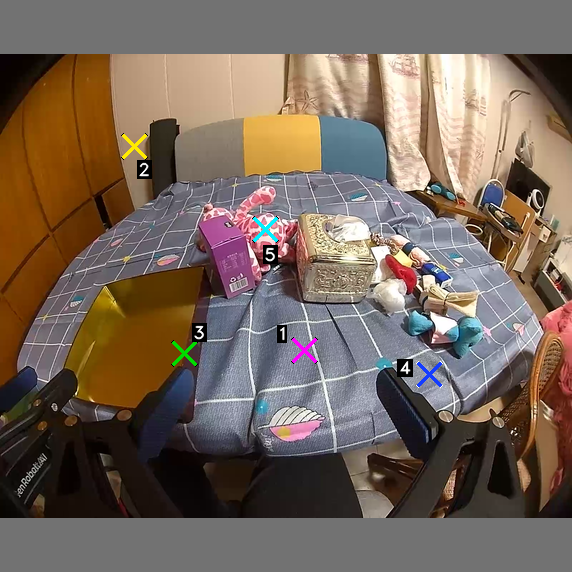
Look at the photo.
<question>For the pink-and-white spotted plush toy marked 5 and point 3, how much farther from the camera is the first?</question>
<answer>12.0 centimetres</answer>
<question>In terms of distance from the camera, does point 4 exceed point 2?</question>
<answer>no</answer>
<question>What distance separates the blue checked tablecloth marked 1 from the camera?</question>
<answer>32.2 centimetres</answer>
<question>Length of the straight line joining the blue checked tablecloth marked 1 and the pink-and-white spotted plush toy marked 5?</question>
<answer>22.0 centimetres</answer>
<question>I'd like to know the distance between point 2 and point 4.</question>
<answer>177.7 centimetres</answer>
